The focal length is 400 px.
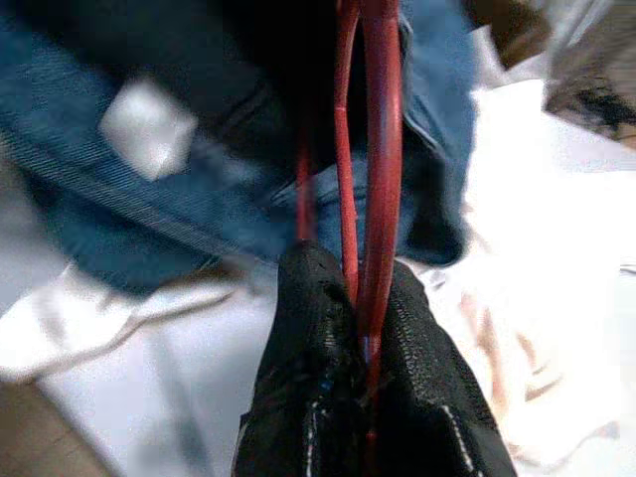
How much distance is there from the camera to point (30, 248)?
218 millimetres

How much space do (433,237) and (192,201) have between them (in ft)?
0.493

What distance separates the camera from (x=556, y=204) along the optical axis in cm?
37.0

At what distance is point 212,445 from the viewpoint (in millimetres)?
168

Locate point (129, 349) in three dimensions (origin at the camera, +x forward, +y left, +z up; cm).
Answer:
(19.0, 9.0, -5.4)

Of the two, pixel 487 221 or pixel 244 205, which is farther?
pixel 487 221

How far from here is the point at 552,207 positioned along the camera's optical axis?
1.185 feet

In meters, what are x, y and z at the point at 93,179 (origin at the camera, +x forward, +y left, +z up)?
(0.149, 0.084, 0.021)

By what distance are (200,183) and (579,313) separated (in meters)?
0.261

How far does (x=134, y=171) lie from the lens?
6.13 inches

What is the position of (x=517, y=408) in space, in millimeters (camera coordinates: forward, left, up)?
(192, -96, -84)

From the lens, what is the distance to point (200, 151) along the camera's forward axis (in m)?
0.169

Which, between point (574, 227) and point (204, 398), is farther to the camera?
point (574, 227)

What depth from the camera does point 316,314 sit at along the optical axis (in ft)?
0.216

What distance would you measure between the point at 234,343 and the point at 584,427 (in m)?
0.189

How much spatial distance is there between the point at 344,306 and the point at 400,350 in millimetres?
13

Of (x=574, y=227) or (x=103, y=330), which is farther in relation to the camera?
(x=574, y=227)

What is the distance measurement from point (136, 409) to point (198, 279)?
2.65 inches

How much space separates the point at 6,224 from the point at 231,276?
0.133m

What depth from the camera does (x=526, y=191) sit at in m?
0.357

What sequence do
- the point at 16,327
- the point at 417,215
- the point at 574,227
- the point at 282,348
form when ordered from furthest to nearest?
the point at 574,227, the point at 417,215, the point at 16,327, the point at 282,348

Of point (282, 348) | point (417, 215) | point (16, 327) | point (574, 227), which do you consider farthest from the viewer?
point (574, 227)

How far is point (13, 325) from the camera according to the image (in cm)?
17.1
